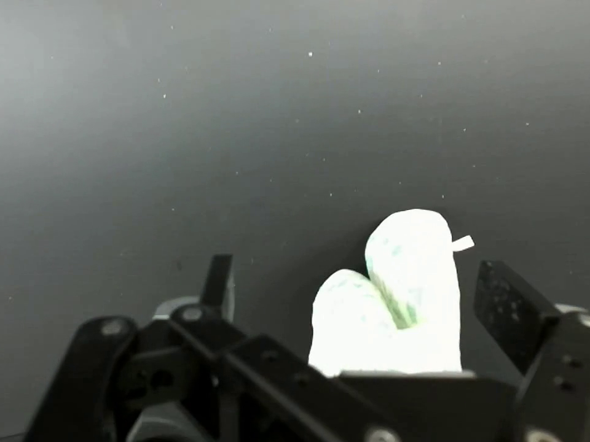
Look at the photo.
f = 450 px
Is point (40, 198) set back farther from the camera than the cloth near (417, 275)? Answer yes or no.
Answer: Yes.
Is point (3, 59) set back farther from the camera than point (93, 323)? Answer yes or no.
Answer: Yes.
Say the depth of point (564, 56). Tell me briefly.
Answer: The distance between the lens and point (564, 56) is 36.3 cm.
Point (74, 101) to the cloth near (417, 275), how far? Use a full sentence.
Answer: The estimated distance from the cloth near (417, 275) to point (74, 101) is 30.2 cm.
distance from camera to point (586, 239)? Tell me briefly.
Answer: The photo places point (586, 239) at a depth of 40.7 cm.
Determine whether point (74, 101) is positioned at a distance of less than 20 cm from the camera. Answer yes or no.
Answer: No.
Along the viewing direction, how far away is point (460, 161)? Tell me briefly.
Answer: The camera depth at point (460, 161) is 38.4 cm.
